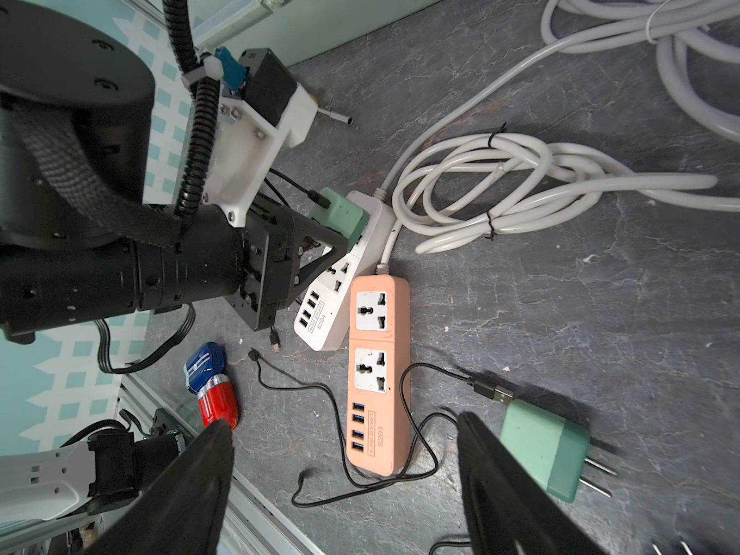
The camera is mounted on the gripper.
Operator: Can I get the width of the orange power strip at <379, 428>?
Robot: 5.0 cm
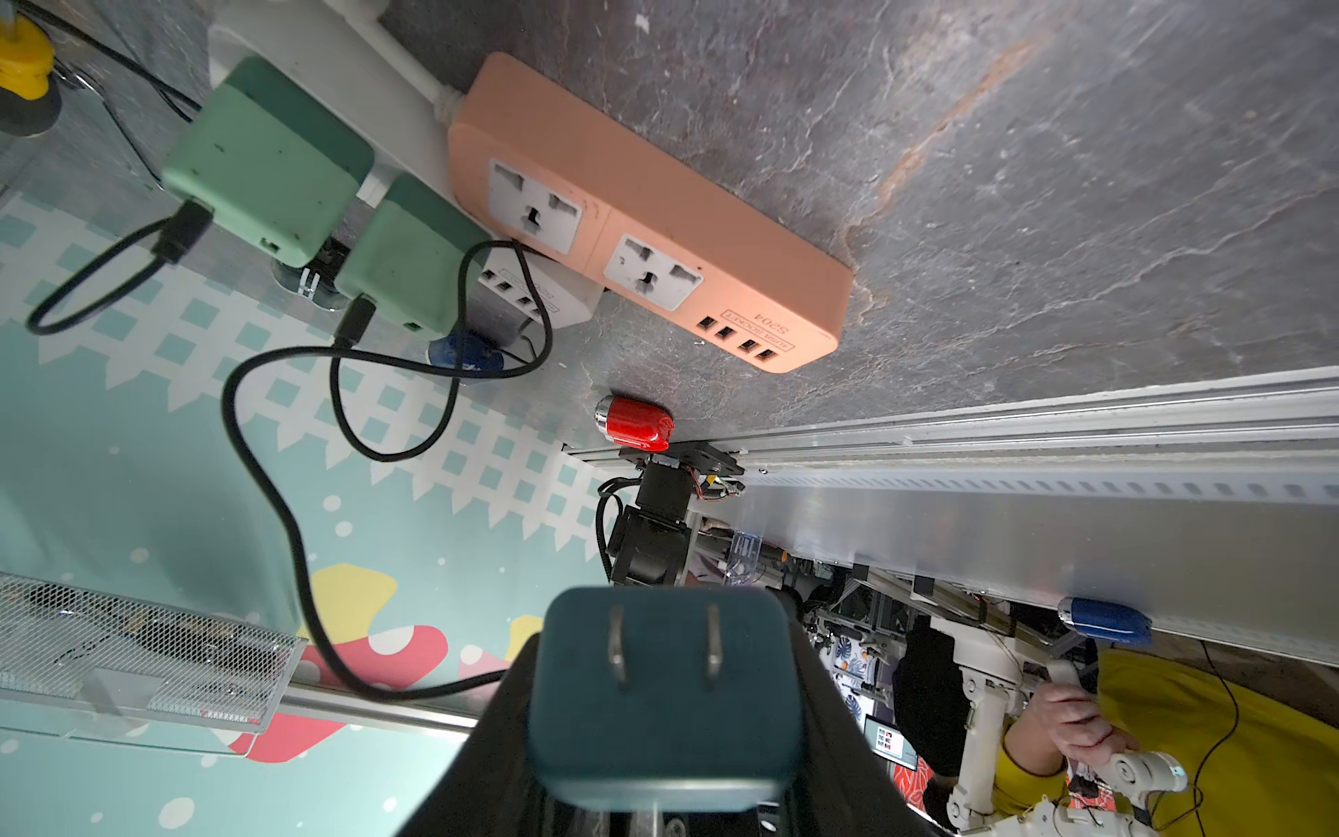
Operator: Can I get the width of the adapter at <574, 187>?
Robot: 5.5 cm
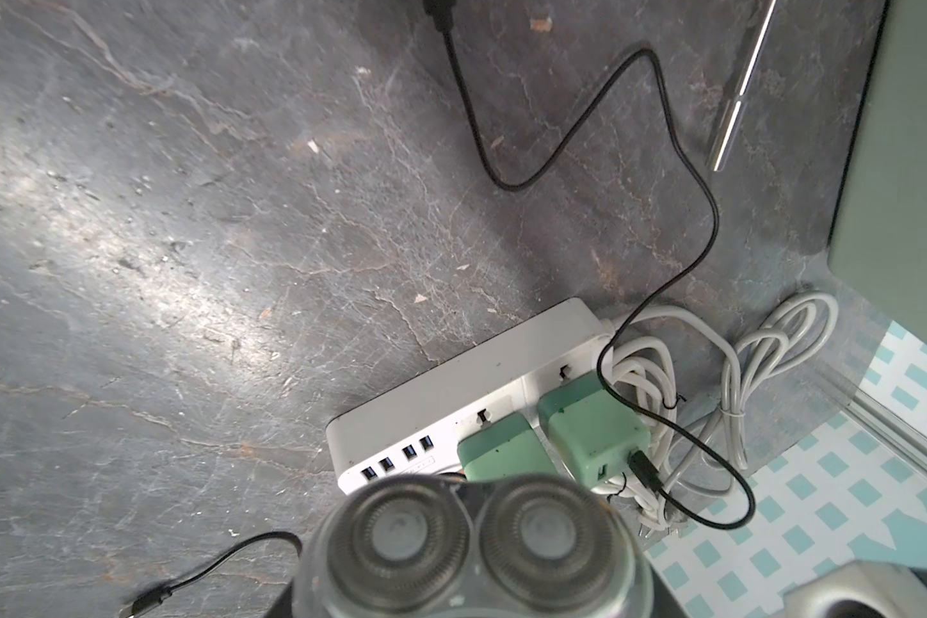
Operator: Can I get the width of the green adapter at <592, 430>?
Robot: 4.1 cm
